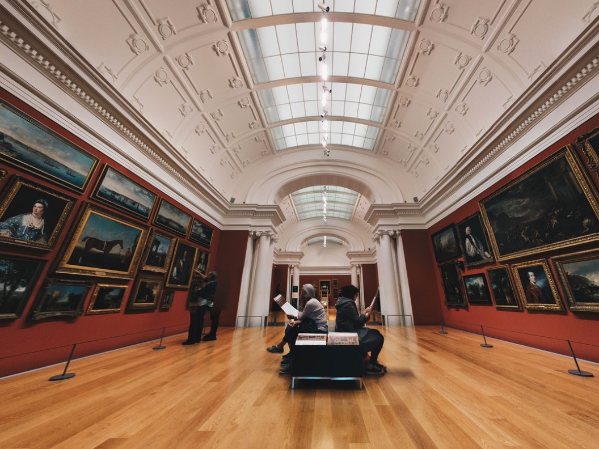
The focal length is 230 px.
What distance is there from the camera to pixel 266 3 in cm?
630

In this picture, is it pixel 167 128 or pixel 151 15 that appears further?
pixel 167 128

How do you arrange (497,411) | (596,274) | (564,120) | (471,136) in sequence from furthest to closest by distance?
(471,136) > (564,120) > (596,274) > (497,411)

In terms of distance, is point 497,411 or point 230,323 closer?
point 497,411

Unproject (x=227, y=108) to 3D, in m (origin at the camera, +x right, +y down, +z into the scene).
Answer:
(-2.50, -4.24, 8.77)

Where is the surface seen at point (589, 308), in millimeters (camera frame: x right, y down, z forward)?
(5181, 1504, 3432)

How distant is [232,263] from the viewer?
10792mm

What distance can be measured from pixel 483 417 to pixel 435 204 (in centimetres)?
899

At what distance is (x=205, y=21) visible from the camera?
20.7 feet

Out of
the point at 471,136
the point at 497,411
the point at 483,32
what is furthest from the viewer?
the point at 471,136

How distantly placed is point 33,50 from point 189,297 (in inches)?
279

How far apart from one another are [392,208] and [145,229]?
9605 millimetres

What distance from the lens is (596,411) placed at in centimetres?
194

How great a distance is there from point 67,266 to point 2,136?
2257 mm

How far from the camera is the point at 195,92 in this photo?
7.67 m

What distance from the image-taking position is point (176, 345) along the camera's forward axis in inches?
251

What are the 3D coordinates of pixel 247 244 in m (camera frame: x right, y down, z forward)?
(-2.29, 0.94, 11.13)

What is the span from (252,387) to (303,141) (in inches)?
460

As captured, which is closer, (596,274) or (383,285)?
(596,274)

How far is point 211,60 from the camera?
7.20 metres

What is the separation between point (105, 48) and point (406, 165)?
11.0 metres

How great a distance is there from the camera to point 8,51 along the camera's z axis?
427 cm

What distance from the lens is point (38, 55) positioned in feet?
15.1
